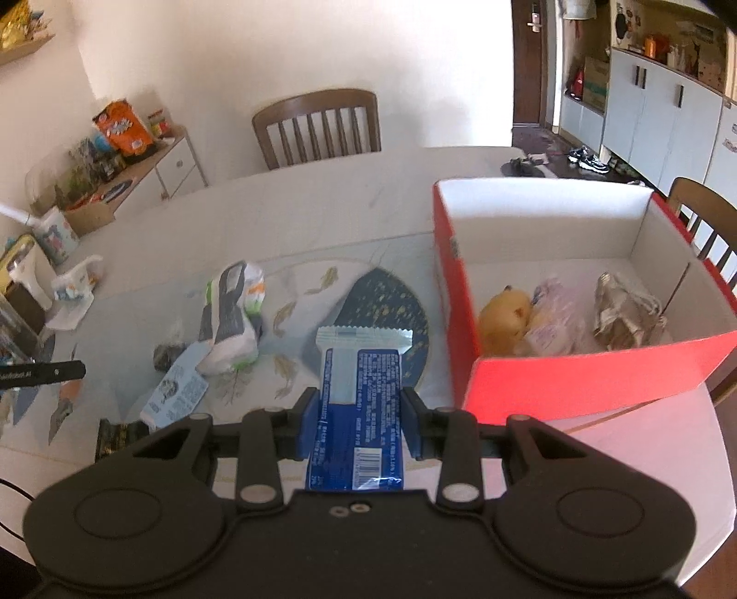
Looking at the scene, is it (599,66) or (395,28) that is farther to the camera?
(599,66)

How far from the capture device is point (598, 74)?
5.097ft

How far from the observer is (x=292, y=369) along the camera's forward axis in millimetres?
329

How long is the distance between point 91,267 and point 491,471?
657mm

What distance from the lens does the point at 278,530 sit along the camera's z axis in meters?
0.05

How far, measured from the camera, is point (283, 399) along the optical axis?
30.8 centimetres

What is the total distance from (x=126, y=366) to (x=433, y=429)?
0.42m

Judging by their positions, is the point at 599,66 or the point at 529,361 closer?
the point at 529,361

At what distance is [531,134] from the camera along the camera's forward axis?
237.2cm

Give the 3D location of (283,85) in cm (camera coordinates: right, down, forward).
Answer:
(-27.4, -82.9, 101.6)

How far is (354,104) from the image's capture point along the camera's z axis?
1033mm

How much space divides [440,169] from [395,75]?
0.76m

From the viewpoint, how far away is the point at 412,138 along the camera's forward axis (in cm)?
120.7

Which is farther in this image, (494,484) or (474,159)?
(474,159)

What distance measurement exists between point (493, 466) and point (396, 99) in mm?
1252

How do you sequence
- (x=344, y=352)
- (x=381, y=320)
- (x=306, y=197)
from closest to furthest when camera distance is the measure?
(x=344, y=352), (x=381, y=320), (x=306, y=197)

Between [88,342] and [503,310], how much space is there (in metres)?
0.56

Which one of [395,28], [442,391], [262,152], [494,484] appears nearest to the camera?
[494,484]

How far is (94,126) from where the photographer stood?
837mm

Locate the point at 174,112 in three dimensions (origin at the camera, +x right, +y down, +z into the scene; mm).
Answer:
(-718, -785, 1015)

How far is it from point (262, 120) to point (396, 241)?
3.086ft

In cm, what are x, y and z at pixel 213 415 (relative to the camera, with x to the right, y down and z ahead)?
(-14.2, 9.7, 30.4)

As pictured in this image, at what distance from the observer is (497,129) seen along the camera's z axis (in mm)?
1169
